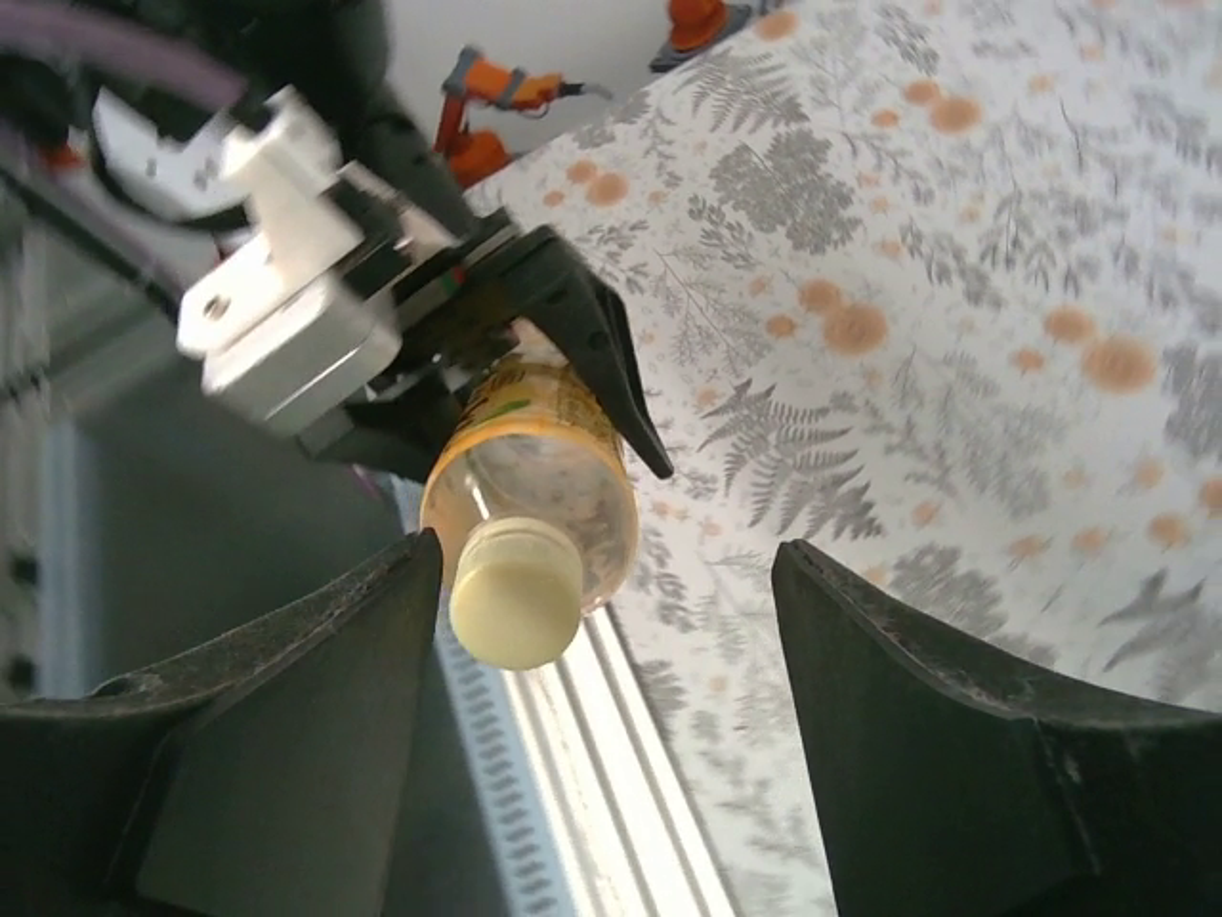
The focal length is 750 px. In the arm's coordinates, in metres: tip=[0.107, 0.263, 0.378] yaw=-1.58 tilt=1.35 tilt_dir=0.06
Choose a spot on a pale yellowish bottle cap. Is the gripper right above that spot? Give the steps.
Pale yellowish bottle cap: pixel (516, 600)
Going straight down, the gripper lands at: (787, 747)
Gap right in the picture ~ -0.025 m
Gap up in the picture ~ -0.003 m
Picture right, in the arm's axes = (cos(yaw), sin(yaw)) = (cos(-1.58), sin(-1.58)) = (-0.009, -1.000)
Picture up, in the arm's axes = (-sin(yaw), cos(yaw)) = (1.000, -0.009)
Move = gap right * picture right + gap up * picture up = -0.025 * (-0.009, -1.000) + (-0.003) * (1.000, -0.009) = (-0.003, 0.025) m
Target = tip + move = (0.107, 0.263) + (-0.003, 0.025) = (0.104, 0.288) m
Length of the move = sqrt((-0.003)**2 + 0.025**2) = 0.025 m
Lined up (within 0.02 m)? 0.025 >= 0.02, so no
